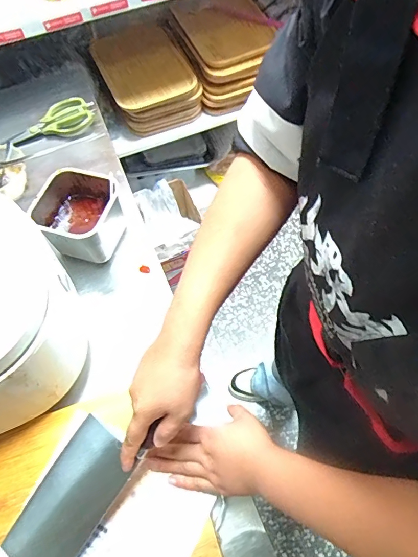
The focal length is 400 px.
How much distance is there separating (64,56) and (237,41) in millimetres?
549

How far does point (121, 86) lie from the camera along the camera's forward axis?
3.670ft

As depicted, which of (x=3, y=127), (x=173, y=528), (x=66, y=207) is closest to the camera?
(x=173, y=528)

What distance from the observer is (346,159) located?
230 millimetres

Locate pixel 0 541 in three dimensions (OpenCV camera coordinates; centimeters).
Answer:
(-24.0, 30.3, 45.8)

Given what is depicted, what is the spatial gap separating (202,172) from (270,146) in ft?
4.18

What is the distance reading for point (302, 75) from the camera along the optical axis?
286 millimetres

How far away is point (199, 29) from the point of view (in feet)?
4.04

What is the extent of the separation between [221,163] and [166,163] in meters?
0.21

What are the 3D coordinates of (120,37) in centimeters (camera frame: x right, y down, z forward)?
(-27.1, -74.3, 122.4)

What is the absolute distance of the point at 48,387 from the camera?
472mm

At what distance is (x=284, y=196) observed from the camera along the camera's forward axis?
0.39 metres

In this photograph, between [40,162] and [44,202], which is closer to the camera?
[44,202]

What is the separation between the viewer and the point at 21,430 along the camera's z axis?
0.51 meters

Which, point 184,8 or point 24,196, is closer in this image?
point 24,196

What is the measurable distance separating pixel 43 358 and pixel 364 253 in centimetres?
39.0

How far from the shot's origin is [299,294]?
482 millimetres

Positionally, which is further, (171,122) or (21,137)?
(171,122)

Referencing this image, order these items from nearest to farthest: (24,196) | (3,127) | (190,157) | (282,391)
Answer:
1. (24,196)
2. (3,127)
3. (282,391)
4. (190,157)

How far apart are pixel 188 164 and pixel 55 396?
1.16 meters

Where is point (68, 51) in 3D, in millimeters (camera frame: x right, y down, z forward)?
(-410, -662, 1161)

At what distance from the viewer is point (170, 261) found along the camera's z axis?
1.26 m

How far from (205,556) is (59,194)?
0.54 metres
